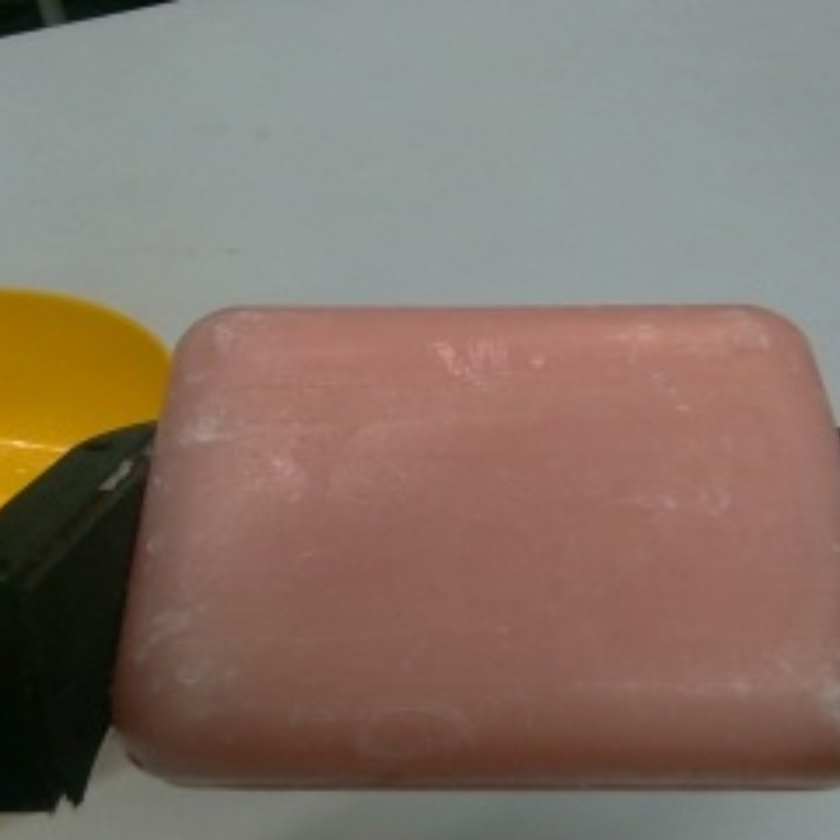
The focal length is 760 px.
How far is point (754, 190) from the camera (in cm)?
29.3
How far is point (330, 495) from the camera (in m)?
0.068
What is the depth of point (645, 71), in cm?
34.3
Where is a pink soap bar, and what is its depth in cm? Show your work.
Position in the image: (505, 575)
Endpoints: (512, 309), (512, 785)
Size in pixels = 785 − 309 = 476 px
Actual size ≈ 4.4 cm
Distance = focal length × actual size / size in pixels = 760 × 4.4 / 476 = 7.0 cm
